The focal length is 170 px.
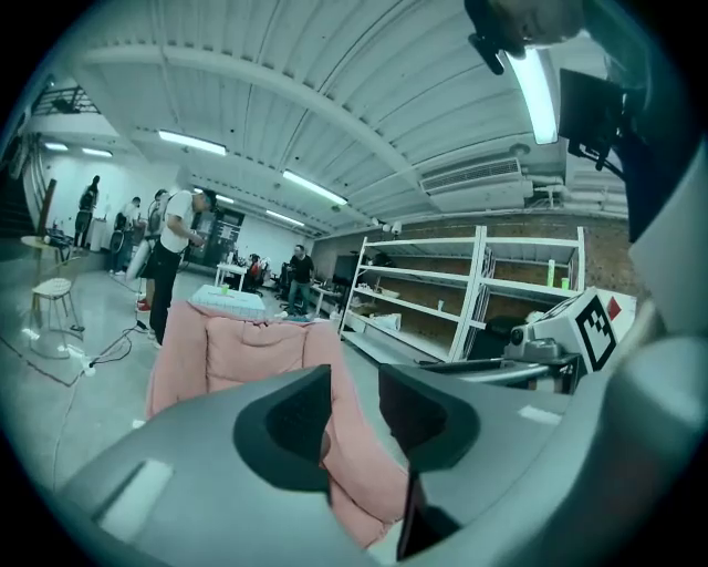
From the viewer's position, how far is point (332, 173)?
2702 mm

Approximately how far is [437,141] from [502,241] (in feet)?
4.414

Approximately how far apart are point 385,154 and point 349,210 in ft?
7.297

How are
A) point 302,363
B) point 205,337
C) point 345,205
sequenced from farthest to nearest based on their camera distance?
point 345,205
point 302,363
point 205,337

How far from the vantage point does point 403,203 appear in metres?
3.112

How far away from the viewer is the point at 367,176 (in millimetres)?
2584

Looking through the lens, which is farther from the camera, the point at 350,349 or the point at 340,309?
the point at 340,309

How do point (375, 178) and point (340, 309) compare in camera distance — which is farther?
point (340, 309)

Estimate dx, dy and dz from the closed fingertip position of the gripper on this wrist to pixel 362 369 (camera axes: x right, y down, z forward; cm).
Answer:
(12.8, 122.2, 218.0)

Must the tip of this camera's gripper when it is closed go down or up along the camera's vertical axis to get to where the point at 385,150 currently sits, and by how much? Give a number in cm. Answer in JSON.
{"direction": "up", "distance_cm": 169.6}

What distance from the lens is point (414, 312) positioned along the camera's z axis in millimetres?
2618

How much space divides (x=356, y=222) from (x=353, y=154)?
2491 millimetres

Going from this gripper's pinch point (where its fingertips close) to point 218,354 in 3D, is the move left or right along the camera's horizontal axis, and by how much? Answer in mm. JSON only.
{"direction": "left", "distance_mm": 433}

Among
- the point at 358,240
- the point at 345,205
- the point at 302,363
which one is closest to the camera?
the point at 302,363

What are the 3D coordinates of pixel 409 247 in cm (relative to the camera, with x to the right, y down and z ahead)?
(85.8, -52.7, 242.9)

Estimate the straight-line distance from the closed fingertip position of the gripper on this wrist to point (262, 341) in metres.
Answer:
0.545

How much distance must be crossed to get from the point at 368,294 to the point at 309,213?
3.652 meters

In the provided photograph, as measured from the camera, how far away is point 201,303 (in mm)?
1010

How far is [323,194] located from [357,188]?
71.7 centimetres

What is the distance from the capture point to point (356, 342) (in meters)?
2.758

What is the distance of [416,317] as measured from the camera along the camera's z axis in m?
2.563

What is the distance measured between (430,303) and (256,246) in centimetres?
542.7

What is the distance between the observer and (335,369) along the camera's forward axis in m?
0.580

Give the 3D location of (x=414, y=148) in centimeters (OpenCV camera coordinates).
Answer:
(77.5, -169.0, 172.0)

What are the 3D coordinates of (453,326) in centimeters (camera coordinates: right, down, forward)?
(135.8, 59.6, 204.2)

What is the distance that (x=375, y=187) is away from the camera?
9.364 feet
